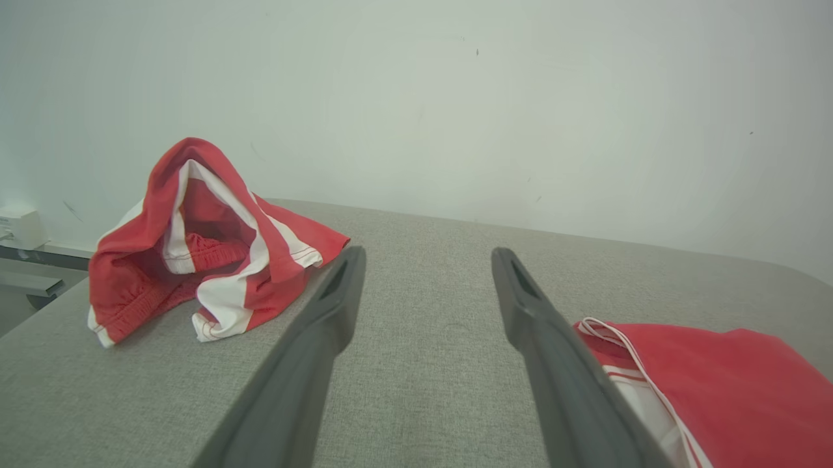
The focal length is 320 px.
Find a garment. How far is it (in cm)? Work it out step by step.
Location: (206, 244)
Endpoints: (124, 216), (265, 321)
Apparent size = √((265 − 124)² + (321 − 216)²) = 176 px
Real size ≈ 12.9 cm
Depth = focal length × real size / apparent size = 320 × 12.9 / 176 = 23.5 cm
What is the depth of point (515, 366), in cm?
24.3
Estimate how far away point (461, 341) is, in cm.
25.9
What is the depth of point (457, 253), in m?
0.379
